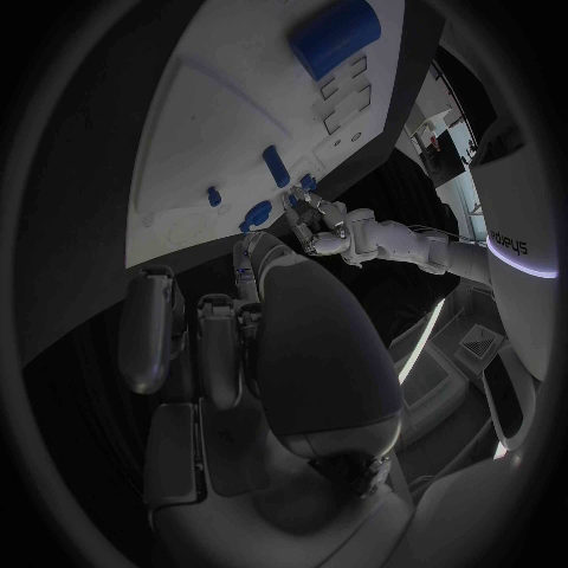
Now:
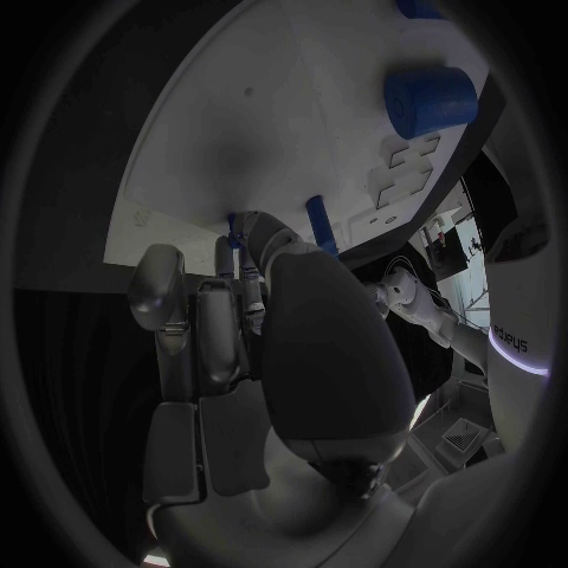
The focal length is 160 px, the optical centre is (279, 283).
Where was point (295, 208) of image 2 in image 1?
[254, 162]
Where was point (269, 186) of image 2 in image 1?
[229, 158]
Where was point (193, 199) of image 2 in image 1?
[181, 191]
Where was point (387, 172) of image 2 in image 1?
[325, 102]
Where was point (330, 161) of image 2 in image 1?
[268, 120]
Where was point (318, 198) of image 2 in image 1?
[271, 147]
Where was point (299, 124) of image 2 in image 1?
[233, 113]
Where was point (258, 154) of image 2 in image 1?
[213, 144]
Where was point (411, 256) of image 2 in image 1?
[404, 163]
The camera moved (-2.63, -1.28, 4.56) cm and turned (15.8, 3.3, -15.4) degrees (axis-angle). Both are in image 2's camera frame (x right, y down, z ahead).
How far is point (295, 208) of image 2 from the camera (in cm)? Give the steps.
Same point in image 1: (254, 162)
Lens distortion: too large to triangulate
Depth by eye: about 13.7 cm
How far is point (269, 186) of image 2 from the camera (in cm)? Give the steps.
Same point in image 1: (229, 158)
Lens distortion: too large to triangulate
Depth by eye: about 10.3 cm
